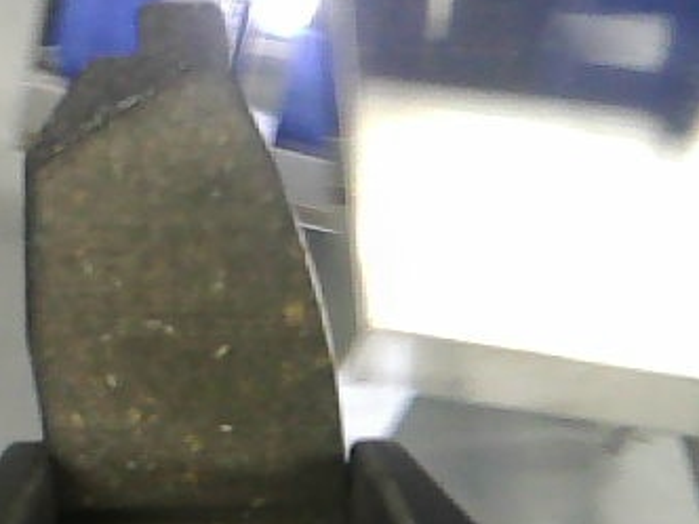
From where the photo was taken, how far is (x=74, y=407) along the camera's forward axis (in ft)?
0.35

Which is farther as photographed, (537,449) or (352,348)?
(537,449)

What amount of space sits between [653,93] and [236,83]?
438mm

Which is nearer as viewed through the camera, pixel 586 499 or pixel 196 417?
pixel 196 417

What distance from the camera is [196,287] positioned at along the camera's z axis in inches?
4.43

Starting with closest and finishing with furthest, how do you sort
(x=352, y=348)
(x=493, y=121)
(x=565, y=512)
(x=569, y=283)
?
(x=352, y=348) → (x=569, y=283) → (x=493, y=121) → (x=565, y=512)

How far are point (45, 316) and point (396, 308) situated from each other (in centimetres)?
29.2

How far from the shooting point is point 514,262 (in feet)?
1.40

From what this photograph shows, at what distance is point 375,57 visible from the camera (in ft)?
1.65

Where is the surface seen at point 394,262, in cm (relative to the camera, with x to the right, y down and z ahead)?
(1.7, 0.0, 41.3)

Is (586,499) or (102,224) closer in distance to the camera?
(102,224)

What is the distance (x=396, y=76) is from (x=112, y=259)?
1.291ft

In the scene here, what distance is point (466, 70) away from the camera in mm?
507

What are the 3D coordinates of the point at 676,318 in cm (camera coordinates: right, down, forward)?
(12.6, 2.2, 42.9)

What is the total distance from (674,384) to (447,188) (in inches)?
4.57

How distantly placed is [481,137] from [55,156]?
37.2 cm

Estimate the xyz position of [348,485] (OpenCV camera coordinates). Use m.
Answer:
(0.000, 0.023, 0.109)

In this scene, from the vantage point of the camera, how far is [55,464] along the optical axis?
10.7 centimetres

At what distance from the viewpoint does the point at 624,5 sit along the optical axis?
583 millimetres

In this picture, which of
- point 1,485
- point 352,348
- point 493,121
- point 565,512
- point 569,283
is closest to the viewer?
point 1,485

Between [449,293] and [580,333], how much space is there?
0.05 metres

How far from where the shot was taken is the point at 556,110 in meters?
0.50

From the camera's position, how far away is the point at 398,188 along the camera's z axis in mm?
441
